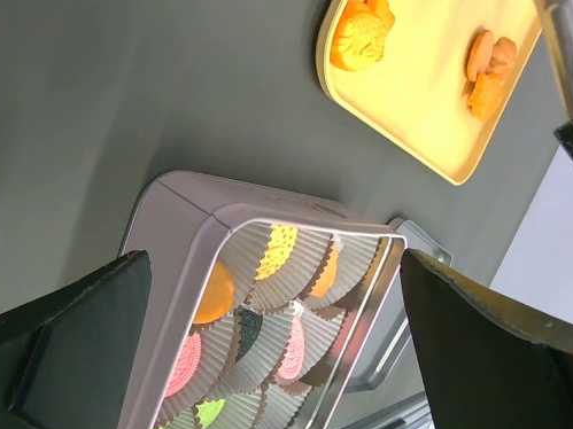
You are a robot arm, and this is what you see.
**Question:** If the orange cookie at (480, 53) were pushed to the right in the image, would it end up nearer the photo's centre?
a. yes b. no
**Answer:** b

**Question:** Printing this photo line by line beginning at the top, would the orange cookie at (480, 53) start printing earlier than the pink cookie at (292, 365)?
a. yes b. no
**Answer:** a

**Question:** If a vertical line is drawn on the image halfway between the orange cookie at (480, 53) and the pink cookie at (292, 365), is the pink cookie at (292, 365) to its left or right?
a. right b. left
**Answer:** b

